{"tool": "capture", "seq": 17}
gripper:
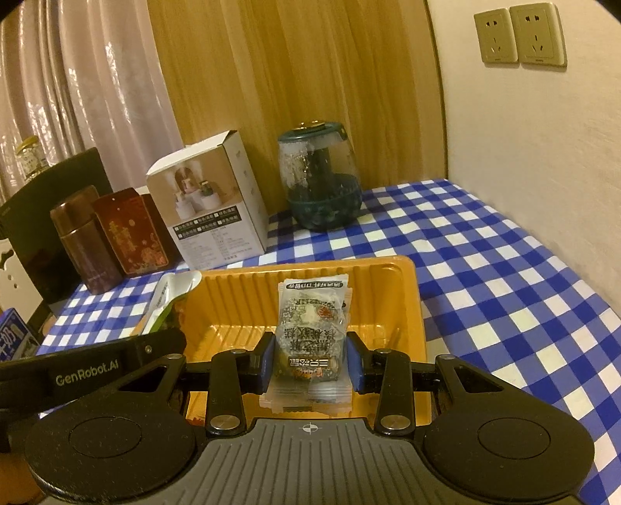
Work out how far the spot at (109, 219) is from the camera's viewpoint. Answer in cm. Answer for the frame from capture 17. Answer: 41.6
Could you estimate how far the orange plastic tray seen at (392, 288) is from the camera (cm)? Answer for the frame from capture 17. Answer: 26.0
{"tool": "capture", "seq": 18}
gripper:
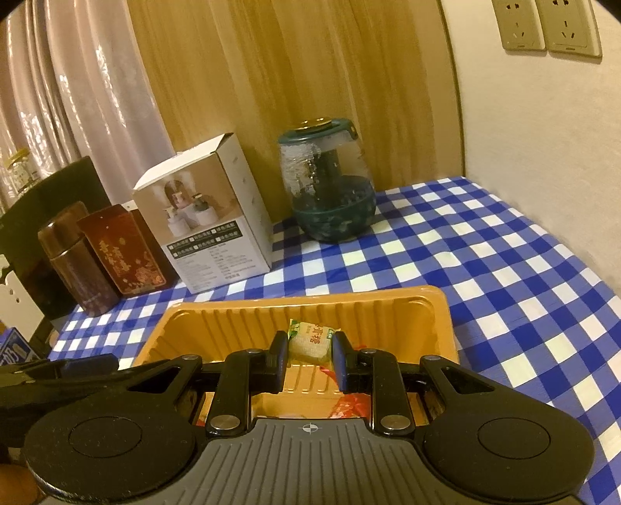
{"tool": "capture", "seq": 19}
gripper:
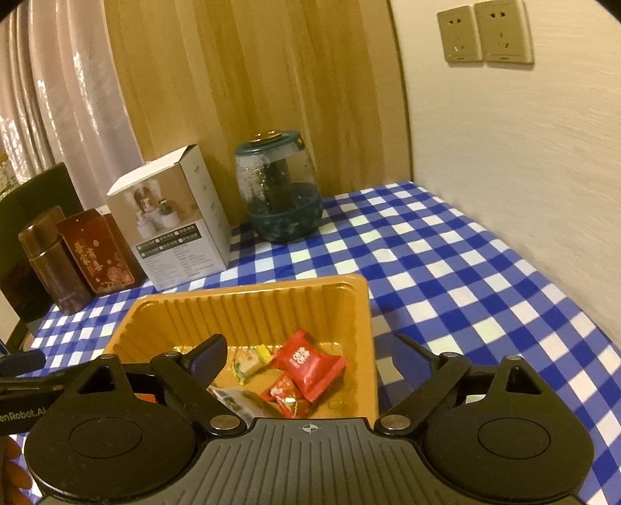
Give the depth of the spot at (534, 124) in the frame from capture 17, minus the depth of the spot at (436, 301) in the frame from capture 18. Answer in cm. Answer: 6.6
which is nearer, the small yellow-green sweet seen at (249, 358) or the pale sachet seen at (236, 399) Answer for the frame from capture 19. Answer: pale sachet
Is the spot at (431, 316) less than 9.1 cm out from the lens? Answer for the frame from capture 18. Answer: no
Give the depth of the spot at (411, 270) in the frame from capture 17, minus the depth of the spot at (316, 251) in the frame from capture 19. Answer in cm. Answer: -18.2
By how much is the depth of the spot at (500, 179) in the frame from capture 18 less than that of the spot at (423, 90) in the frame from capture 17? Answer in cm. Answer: 6.0
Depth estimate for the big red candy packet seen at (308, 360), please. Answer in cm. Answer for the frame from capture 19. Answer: 24.6
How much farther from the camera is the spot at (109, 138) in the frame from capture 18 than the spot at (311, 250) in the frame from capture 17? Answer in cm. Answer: 64.4
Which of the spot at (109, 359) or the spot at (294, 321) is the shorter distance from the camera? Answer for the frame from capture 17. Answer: spot at (109, 359)
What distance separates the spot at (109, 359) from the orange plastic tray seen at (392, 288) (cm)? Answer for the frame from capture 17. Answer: 23.0
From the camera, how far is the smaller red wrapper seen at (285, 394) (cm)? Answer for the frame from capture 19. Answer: 22.9
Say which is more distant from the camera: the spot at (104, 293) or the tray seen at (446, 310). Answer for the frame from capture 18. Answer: spot at (104, 293)
